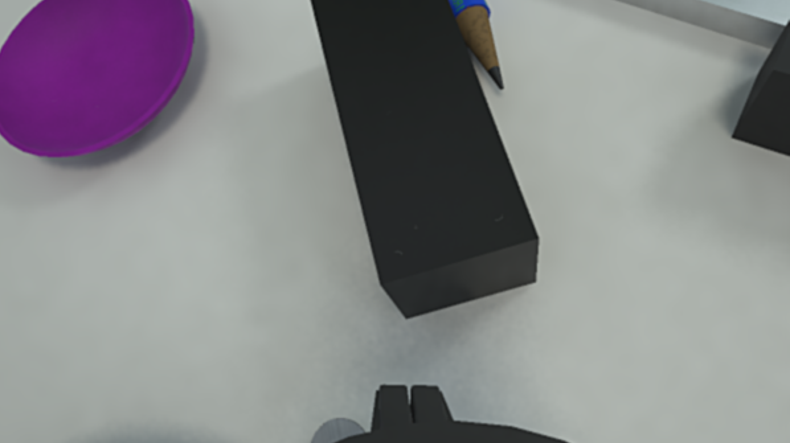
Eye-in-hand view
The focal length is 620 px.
Which one, up or down in the camera frame, makes the tool point straight at the bowl @ [91, 62]?

up

What's the forward offset of the block @ [421, 138] from the fingertips along the tool axis in centimetres? A rough figure will do. Number only.

9

What's the distance between the gripper's fingertips and point [37, 275] in centimetres? A rough figure will do. Number only.

23

distance camera the bowl @ [91, 62]
Answer in centimetres. A rough figure will do. Number only.

33

What left/right and up/down correction puts the block @ [421, 138] dead ahead of the jaws in centimetres? A rough figure will do.

right: 1; up: 6

